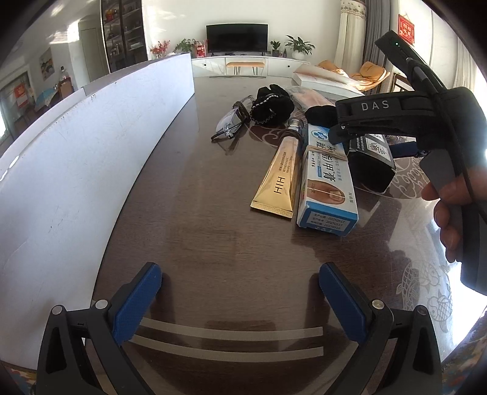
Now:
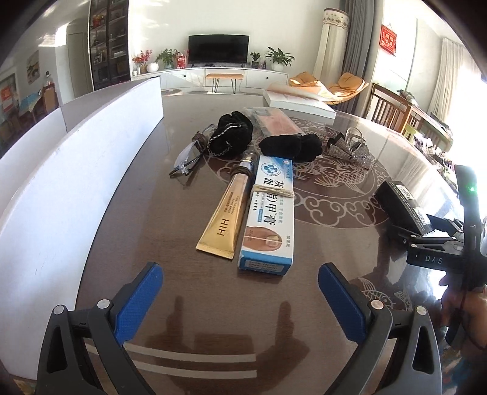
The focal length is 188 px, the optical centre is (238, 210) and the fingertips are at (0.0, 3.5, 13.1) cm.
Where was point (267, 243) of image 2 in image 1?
[331, 196]
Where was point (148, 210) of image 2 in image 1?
[189, 171]
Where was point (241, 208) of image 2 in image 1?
[295, 169]
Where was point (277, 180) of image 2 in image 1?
[329, 145]
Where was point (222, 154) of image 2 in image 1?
[265, 122]
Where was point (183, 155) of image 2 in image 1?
[224, 121]
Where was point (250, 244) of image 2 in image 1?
[315, 196]
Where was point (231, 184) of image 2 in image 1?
[283, 145]
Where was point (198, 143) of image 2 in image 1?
[238, 111]
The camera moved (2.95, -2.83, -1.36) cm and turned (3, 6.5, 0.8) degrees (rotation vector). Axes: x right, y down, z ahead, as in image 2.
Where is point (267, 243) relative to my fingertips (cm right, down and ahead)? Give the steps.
In image 1: (331, 196)
Lens distortion: too large to triangulate
Estimated depth ≈ 14.3 cm
Right of the camera = (x − centre x) × depth / focal length = (267 − 238) × 14.3 / 188 = 2.2 cm
Down from the camera = (y − centre y) × depth / focal length = (243 − 210) × 14.3 / 188 = 2.5 cm
Offset = (right, down, depth) − fingertips = (2.2, 2.5, 14.3) − (0.0, 3.5, 13.1) = (2.2, -1.0, 1.2) cm
Between the fingers? maybe
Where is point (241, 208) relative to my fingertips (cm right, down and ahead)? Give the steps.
In image 1: (295, 169)
Lens distortion: too large to triangulate
Estimated depth ≈ 18.0 cm
Right of the camera = (x − centre x) × depth / focal length = (241 − 238) × 18.0 / 188 = 0.3 cm
Down from the camera = (y − centre y) × depth / focal length = (208 − 210) × 18.0 / 188 = -0.2 cm
Offset = (right, down, depth) − fingertips = (0.3, -0.2, 18.0) − (0.0, 3.5, 13.1) = (0.3, -3.7, 4.9) cm
Between the fingers? no
